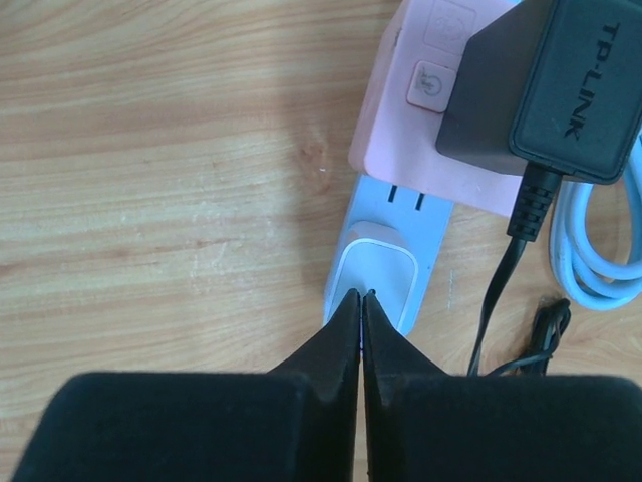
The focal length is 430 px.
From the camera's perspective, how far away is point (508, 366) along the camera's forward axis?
23.2 cm

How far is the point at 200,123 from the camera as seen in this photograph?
206 millimetres

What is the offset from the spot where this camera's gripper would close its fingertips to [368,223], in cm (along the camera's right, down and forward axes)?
(0.6, -2.7, 3.2)

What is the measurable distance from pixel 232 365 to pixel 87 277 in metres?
0.083

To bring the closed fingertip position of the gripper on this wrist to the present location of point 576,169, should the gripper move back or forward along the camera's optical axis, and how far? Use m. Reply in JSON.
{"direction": "back", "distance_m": 0.070}

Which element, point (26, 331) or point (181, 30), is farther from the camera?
point (26, 331)

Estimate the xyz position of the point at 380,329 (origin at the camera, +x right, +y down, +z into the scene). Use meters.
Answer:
(0.015, 0.022, 0.106)

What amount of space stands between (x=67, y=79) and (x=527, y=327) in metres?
0.257

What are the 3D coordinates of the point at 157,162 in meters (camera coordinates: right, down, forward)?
(-0.075, -0.037, 0.210)

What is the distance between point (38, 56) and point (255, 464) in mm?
227

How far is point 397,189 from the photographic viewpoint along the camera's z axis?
186 millimetres

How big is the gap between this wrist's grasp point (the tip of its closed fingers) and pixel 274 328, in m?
0.092

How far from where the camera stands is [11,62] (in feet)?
0.658

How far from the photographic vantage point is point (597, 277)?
0.687 ft

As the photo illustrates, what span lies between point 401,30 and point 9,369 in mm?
244

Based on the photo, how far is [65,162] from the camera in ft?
0.688

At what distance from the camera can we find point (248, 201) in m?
0.214

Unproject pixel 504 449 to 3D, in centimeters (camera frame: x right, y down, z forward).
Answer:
(1.3, 1.5, 3.0)

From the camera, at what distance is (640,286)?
0.635ft

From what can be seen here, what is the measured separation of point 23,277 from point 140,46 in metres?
0.123

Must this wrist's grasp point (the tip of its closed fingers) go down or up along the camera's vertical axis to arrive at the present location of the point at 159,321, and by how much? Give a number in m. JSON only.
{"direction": "down", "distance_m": 0.021}

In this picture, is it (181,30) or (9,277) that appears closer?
(181,30)

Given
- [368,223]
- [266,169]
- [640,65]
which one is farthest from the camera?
[266,169]

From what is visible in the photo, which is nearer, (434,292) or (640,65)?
(640,65)

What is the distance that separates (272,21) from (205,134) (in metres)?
0.059

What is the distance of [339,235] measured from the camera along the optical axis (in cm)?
20.3

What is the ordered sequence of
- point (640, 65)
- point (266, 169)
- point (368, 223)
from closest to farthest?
point (640, 65) < point (368, 223) < point (266, 169)
